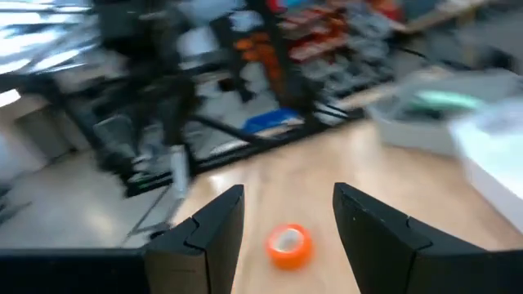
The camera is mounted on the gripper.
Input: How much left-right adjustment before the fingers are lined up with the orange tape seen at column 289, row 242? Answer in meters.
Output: It's 0.030 m right.
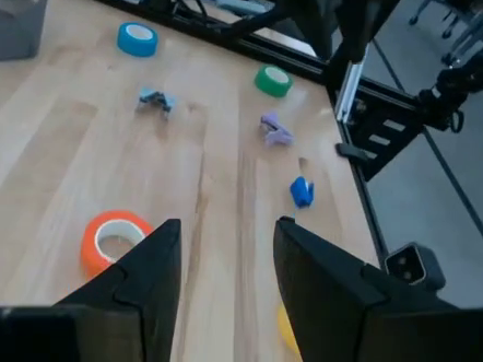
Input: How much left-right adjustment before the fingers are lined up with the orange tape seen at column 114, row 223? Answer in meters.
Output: It's 0.080 m left.
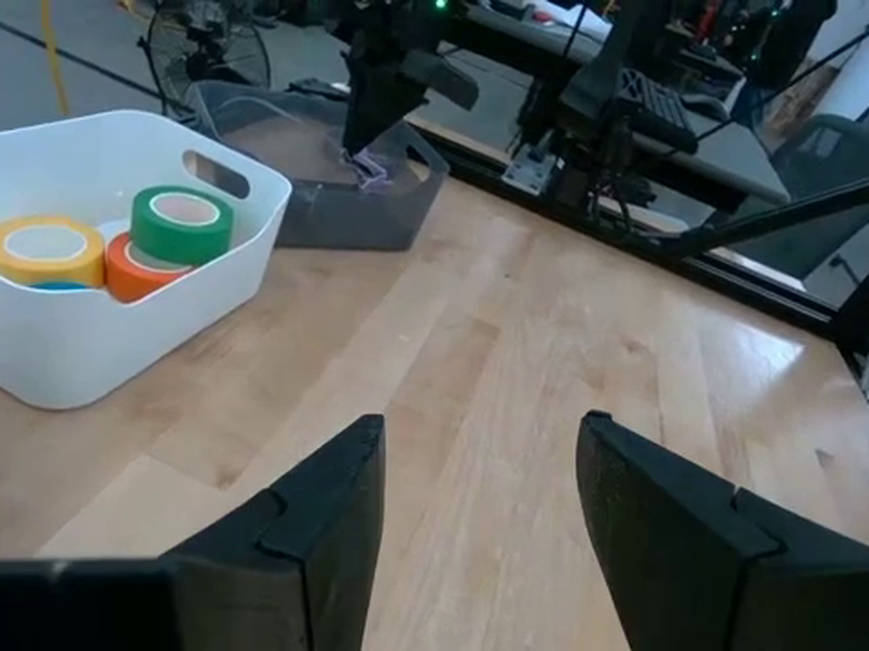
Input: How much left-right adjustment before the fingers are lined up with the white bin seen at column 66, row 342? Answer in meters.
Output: It's 0.171 m left.
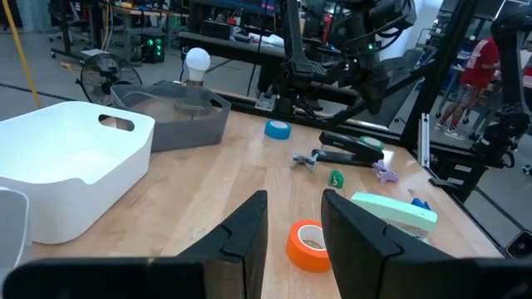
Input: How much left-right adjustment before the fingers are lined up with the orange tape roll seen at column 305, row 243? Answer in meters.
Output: It's 0.033 m right.
